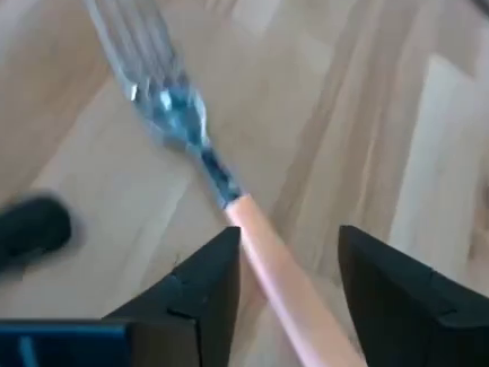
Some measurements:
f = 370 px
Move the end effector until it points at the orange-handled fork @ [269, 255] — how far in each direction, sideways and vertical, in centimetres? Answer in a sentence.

To center the orange-handled fork @ [269, 255] on the tool axis, the gripper moves 0.7 cm to the left and 1.4 cm down.

